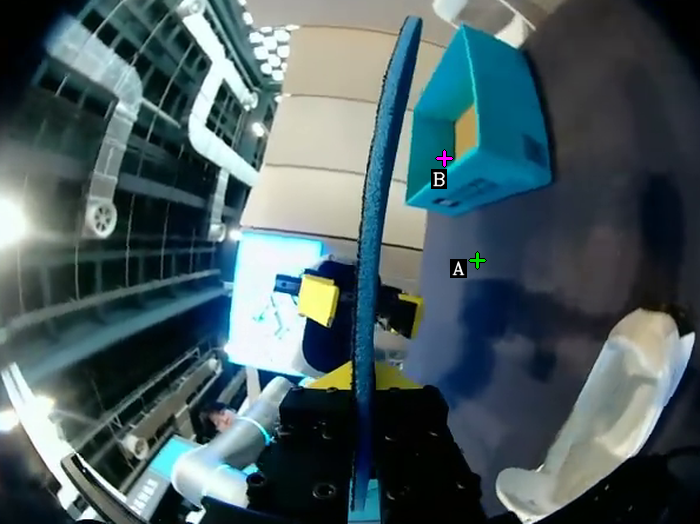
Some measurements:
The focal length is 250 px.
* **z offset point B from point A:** 0.138 m
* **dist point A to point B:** 0.321 m
